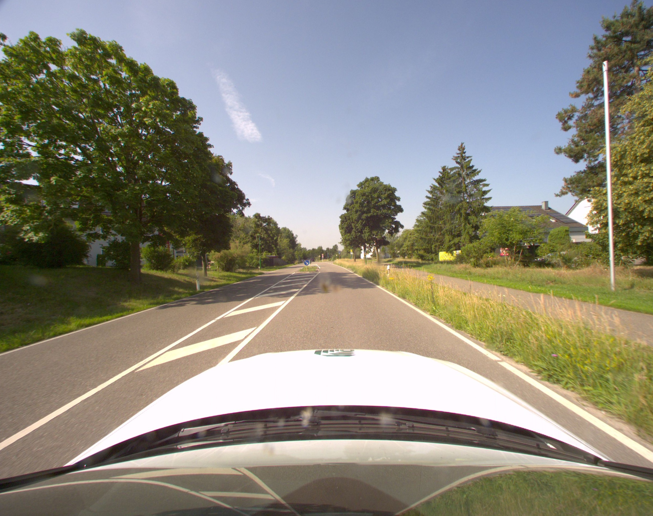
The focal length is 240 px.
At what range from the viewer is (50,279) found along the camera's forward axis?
935cm

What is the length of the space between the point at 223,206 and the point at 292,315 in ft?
42.8

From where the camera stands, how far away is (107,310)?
869 cm

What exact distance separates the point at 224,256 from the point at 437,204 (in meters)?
31.3

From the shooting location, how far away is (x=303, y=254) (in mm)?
26663

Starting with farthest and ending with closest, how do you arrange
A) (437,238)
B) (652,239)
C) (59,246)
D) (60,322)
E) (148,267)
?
(437,238)
(148,267)
(59,246)
(652,239)
(60,322)

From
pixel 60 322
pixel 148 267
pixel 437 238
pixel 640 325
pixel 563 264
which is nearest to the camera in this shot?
pixel 640 325

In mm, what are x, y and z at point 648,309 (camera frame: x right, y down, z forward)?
(7331, 1212, 5649)

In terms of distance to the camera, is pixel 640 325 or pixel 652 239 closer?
pixel 640 325

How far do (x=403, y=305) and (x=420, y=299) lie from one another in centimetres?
59

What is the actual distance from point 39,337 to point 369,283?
12499 mm

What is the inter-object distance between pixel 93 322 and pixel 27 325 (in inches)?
65.1

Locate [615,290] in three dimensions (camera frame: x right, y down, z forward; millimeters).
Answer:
(9855, 1173, 8470)

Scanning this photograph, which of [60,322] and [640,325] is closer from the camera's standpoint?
[640,325]

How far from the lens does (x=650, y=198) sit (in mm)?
8113

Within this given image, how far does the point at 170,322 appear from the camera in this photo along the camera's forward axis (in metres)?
6.32

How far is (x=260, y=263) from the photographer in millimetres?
33846

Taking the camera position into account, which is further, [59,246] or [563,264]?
[563,264]

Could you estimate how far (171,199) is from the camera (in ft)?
34.3

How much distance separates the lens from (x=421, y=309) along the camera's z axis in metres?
7.17

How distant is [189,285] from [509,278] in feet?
58.9

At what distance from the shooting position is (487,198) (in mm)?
33764

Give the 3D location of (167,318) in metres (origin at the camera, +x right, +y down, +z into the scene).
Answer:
(-4.60, 1.73, 6.86)
